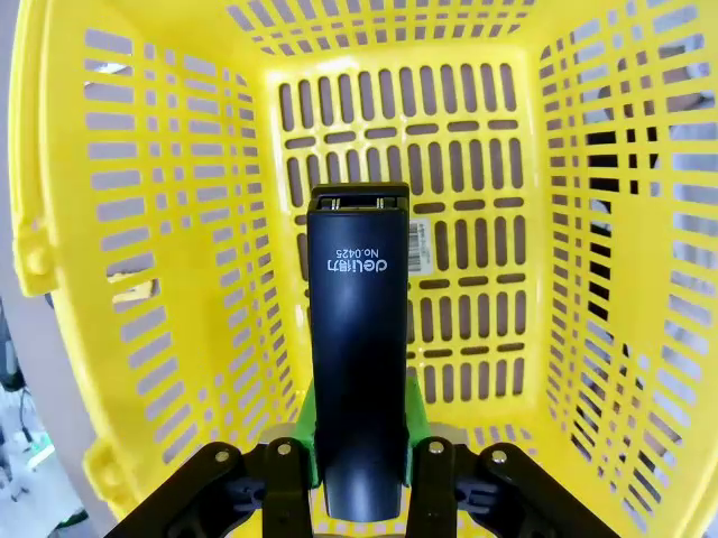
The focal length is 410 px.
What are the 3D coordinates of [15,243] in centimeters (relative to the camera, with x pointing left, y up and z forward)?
(11.2, 1.1, 9.9)

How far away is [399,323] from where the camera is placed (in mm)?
104

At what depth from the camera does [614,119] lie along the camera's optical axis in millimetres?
163

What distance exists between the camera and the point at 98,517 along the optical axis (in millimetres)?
419

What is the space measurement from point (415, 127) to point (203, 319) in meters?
0.181

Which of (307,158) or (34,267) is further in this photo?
(307,158)

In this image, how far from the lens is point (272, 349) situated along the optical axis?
269 millimetres

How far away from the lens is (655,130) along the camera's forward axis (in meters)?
0.136

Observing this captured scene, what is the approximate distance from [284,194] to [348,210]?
0.620 ft

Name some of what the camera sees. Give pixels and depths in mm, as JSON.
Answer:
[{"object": "yellow plastic basket", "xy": [628, 223], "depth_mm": 168}]

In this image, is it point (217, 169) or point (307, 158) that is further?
point (307, 158)

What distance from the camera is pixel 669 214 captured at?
0.447ft

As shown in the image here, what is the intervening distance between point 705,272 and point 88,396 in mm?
239

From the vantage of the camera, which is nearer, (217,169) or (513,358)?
(217,169)

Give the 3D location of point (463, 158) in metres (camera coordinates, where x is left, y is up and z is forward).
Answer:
(-0.070, 0.080, 0.259)

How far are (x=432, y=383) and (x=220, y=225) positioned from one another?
19.3cm

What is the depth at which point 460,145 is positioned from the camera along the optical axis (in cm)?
25.8

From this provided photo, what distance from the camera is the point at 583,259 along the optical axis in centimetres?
21.5
